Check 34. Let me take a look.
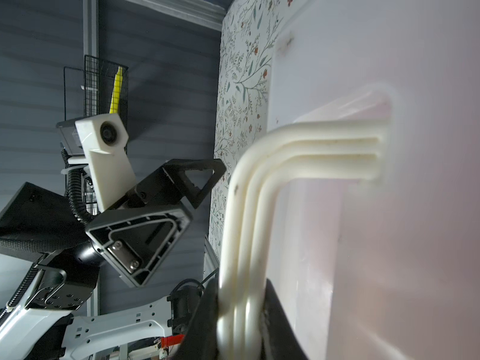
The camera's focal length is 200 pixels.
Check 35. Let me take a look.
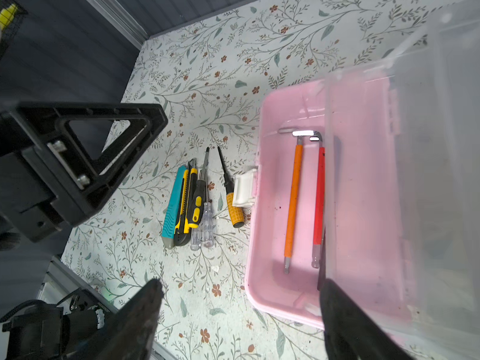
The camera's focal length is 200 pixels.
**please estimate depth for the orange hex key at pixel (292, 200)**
29.8 cm

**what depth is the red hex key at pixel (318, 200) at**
27.9 cm

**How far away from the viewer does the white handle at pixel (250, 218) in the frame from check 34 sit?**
7.6 cm

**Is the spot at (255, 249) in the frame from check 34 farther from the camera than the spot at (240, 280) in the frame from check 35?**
nope

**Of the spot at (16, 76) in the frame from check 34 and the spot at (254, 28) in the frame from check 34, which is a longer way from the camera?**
the spot at (16, 76) in the frame from check 34

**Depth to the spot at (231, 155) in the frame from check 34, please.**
54.6 cm

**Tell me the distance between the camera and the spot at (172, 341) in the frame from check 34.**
44.6 cm

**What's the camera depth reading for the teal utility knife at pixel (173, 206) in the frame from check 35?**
40.8 cm

